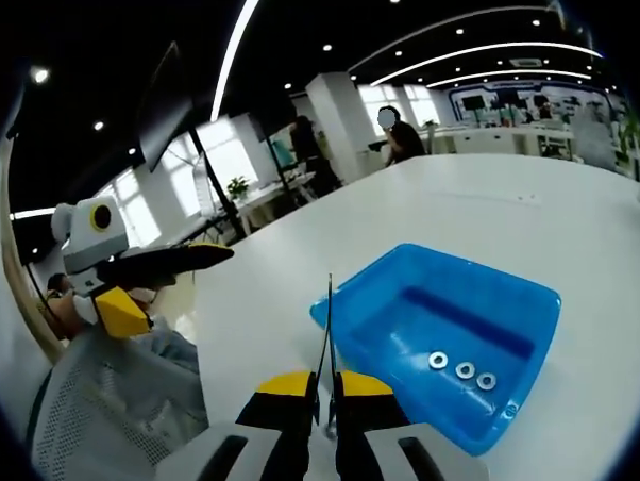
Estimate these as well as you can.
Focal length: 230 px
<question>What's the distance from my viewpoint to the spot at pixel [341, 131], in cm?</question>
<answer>372.5 centimetres.</answer>
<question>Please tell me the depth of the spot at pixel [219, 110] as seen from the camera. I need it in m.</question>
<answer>3.586 metres.</answer>
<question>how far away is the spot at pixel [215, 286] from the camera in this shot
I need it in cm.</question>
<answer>45.7 centimetres.</answer>
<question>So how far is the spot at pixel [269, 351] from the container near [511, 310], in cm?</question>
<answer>24.1 centimetres.</answer>
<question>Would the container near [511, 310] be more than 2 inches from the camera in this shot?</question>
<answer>Yes.</answer>
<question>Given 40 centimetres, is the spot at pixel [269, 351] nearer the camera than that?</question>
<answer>Yes.</answer>
